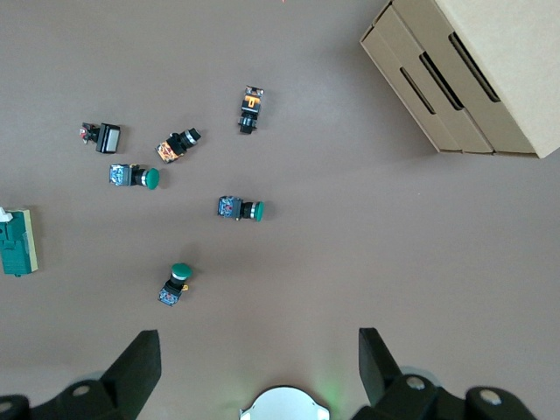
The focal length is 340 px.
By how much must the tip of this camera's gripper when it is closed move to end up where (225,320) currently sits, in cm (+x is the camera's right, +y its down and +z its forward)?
(-10.3, 15.9, 51.2)

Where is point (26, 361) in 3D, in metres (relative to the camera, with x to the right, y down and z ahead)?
(-0.528, 0.311, 0.694)

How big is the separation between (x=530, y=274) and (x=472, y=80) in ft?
1.557

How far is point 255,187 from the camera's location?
2.042 feet

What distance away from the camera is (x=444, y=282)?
0.657 m

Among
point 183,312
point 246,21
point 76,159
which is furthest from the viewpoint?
point 183,312

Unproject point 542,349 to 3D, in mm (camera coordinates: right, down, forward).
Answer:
(531, 281, 683)

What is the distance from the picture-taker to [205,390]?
707 mm

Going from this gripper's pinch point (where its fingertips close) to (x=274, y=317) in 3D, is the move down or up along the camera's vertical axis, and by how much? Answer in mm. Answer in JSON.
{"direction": "down", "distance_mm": 151}

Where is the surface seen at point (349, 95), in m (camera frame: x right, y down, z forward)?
(0.118, -0.202, 0.589)

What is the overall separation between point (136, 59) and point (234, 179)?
26.6 cm

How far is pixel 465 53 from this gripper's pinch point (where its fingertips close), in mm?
356

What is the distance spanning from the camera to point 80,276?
658 millimetres

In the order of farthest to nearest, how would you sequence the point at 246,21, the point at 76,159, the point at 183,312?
the point at 183,312 → the point at 76,159 → the point at 246,21

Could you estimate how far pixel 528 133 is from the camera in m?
0.356

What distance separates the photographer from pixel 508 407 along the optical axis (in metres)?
0.091

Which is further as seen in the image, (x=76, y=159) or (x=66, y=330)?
(x=66, y=330)

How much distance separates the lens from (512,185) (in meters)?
0.618

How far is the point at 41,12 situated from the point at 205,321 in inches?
24.37

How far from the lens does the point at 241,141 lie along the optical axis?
1.988 feet

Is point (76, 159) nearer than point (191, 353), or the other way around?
point (76, 159)

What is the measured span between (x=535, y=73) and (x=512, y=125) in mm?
53

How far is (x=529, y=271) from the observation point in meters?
0.651

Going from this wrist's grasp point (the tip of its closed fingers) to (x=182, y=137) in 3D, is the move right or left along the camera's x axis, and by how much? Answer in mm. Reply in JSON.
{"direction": "left", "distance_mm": 161}

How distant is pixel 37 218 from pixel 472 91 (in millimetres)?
742

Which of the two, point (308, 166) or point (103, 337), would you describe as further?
point (103, 337)

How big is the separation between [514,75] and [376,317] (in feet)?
1.583
